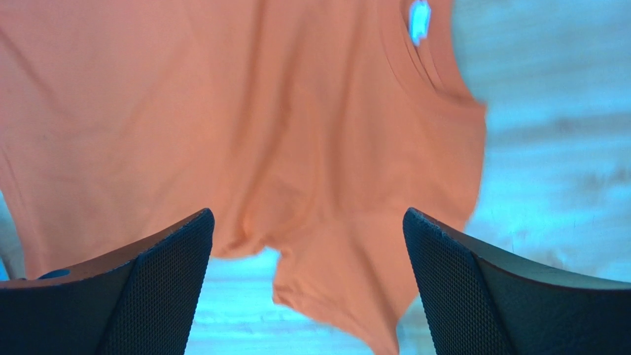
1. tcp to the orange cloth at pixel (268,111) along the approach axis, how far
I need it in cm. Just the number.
19.0
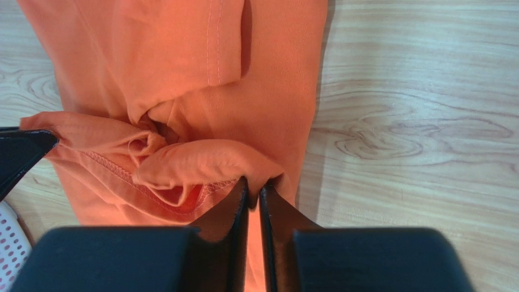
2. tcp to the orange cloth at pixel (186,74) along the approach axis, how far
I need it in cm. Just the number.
4.7
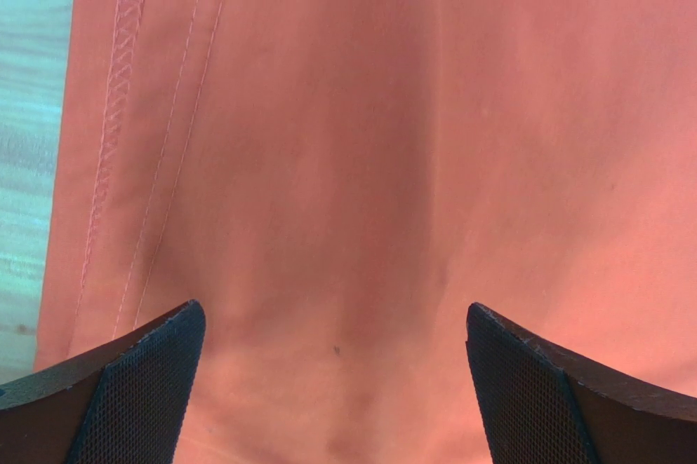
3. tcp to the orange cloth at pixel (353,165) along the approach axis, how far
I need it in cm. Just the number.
3.5
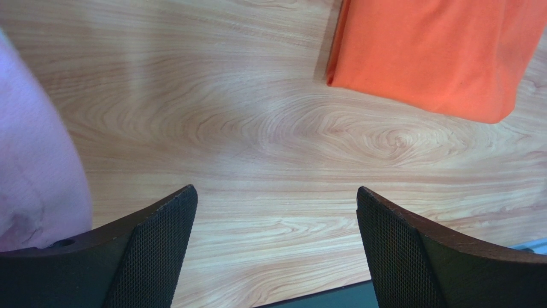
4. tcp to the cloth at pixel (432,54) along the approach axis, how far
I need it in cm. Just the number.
11.6
